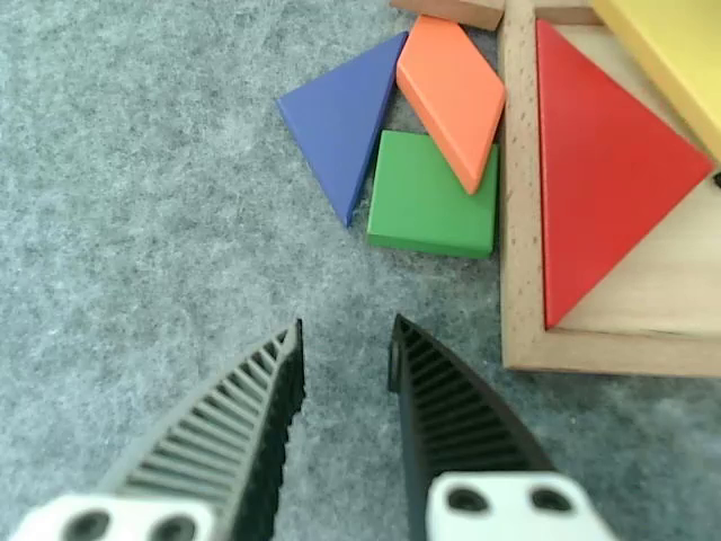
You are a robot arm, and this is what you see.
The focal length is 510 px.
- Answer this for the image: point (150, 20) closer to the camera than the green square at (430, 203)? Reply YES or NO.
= NO
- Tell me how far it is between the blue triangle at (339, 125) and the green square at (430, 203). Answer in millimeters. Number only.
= 36
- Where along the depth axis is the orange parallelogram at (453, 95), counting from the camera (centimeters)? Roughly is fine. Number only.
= 15
